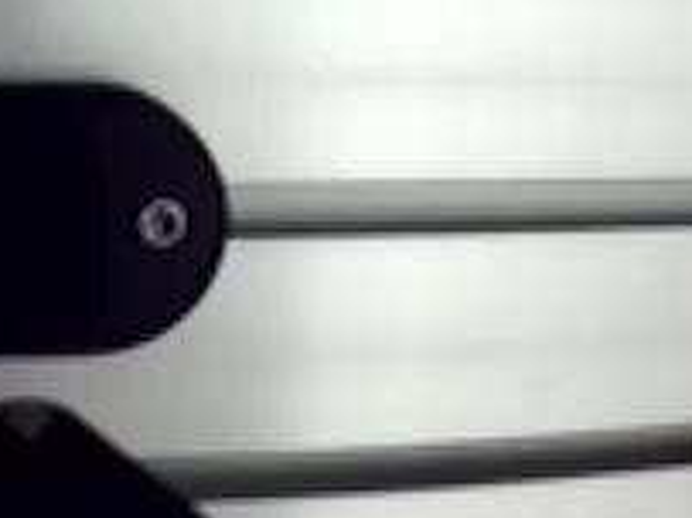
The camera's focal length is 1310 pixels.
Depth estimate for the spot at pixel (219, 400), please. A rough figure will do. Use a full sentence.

Seen from the camera, the spot at pixel (219, 400) lies at a depth of 23 cm.

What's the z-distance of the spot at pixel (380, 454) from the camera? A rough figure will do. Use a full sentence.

The distance from the camera to the spot at pixel (380, 454) is 25 cm.

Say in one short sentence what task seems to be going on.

No clear task can be made out from this view.

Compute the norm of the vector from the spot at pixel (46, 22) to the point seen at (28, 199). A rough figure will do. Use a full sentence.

The vector from the spot at pixel (46, 22) to the point seen at (28, 199) has a length of 3 cm.

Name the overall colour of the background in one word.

White

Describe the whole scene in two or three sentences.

Two dark parts, one with a rounded end and a small metallic ring or screw on it, come in from the left edge. Two grey bars run from them toward the right side, against a pale, blurry background. No other distinct objects are clearly visible.

